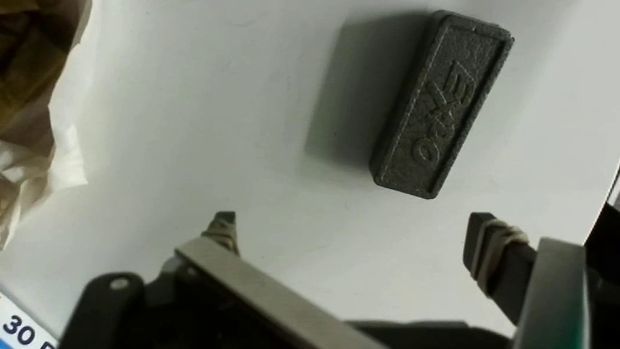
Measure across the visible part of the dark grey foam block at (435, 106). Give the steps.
Actual size ≈ 12.5 cm
Edges: (396, 190), (477, 20)
Size in pixels = √((477 - 396)² + (190 - 20)²) = 188 px
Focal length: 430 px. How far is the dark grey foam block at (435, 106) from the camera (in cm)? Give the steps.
Distance from the camera = focal length · actual size / size in pixels = 430 · 12.5 / 188 = 28.6 cm
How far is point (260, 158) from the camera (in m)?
0.360
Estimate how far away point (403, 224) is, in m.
0.366
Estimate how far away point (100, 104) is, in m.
0.356
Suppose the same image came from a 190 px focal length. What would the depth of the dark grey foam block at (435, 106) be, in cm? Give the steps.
Distance from the camera = focal length · actual size / size in pixels = 190 · 12.5 / 188 = 12.6 cm
